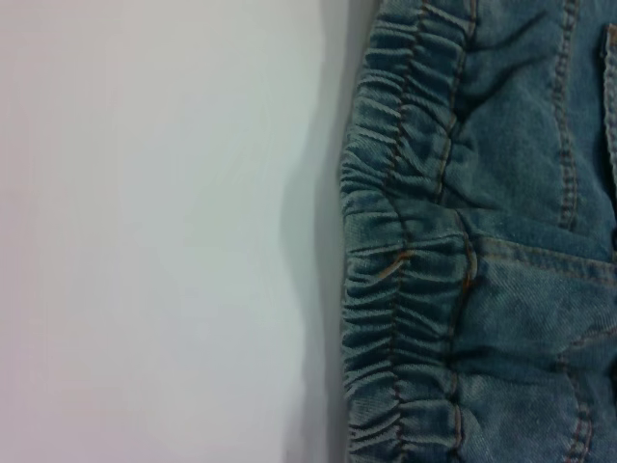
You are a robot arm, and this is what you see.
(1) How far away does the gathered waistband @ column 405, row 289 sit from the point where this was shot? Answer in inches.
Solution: 8.1 in
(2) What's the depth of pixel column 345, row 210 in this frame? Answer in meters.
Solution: 0.208 m
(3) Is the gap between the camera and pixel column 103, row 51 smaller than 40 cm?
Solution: Yes
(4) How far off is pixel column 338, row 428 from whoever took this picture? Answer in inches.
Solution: 7.9 in
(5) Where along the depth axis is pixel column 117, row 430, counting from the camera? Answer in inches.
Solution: 6.6 in
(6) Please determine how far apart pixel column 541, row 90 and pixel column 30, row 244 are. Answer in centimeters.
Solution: 19.9 cm
